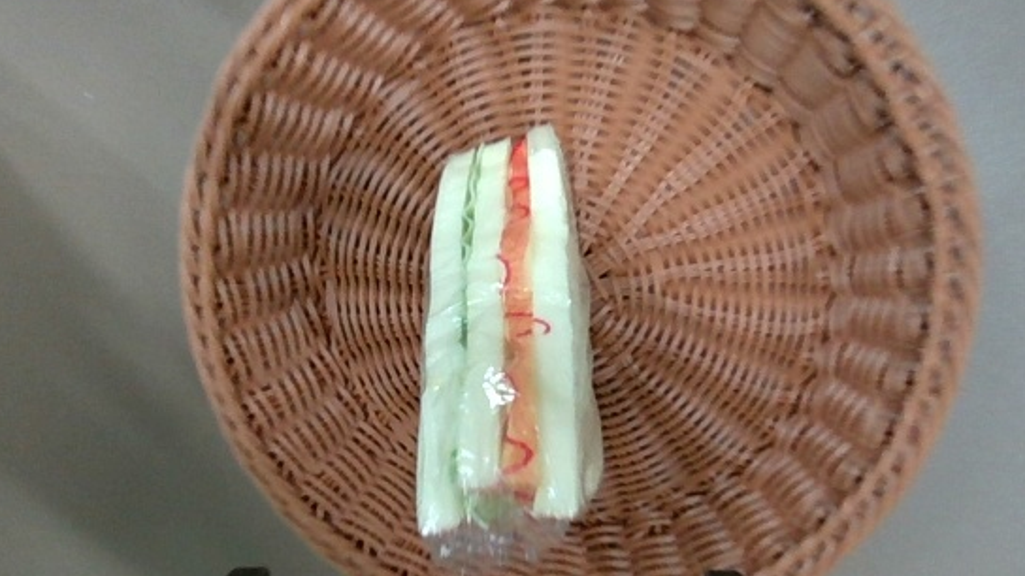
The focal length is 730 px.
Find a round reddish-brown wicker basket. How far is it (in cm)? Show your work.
Position in the image: (828, 243)
Edge pixels: (181, 267), (978, 267)
Size in the image = 978 - 181 = 797 px
Actual size ~ 29.1 cm
Depth = focal length * actual size / size in the image = 730 * 29.1 / 797 = 26.7 cm
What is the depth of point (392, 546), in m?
0.315
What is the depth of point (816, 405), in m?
0.298
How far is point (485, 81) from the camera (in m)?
0.291
